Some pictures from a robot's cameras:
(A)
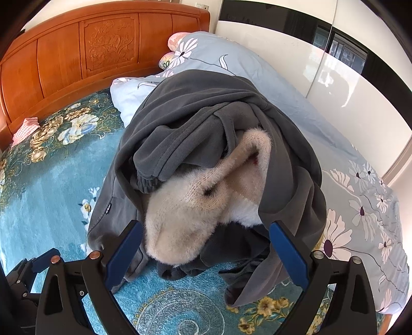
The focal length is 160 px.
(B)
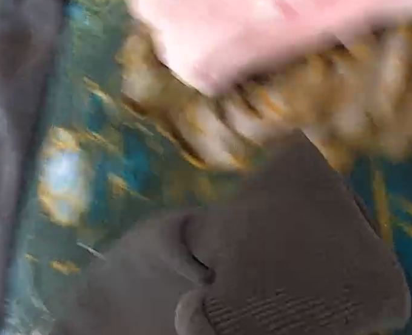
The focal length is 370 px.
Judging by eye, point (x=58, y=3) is 376 millimeters from the camera.
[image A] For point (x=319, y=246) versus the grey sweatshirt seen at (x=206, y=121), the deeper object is point (x=319, y=246).
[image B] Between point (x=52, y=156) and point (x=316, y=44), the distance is 238 millimeters.
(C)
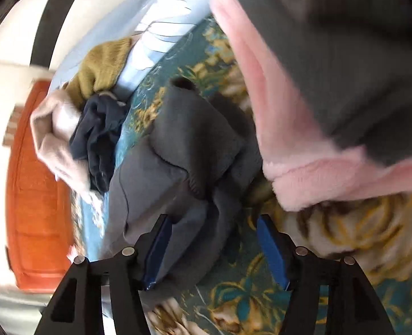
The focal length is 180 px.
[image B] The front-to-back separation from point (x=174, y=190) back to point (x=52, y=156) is 83 millimeters.
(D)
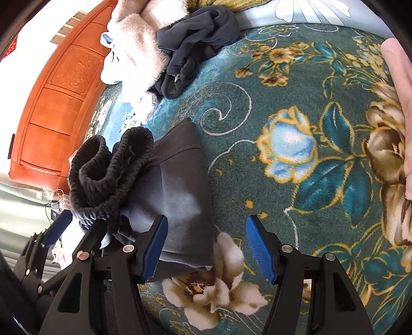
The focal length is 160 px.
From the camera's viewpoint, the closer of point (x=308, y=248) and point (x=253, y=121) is point (x=308, y=248).
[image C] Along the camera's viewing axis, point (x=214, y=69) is 171 millimeters out.
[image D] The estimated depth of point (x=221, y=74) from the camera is 225 millimeters.
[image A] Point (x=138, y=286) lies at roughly 226 millimeters from the camera.
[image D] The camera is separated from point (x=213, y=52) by 240 millimeters.
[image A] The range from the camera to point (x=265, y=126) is 164 millimeters.
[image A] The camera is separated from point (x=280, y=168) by 164 millimeters.
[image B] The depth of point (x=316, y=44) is 181 millimeters.
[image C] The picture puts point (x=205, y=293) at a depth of 143 millimeters.
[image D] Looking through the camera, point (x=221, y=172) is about 187 millimeters away.
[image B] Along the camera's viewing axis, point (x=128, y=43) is 284 millimeters out.
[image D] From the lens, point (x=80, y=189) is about 113 millimeters away.
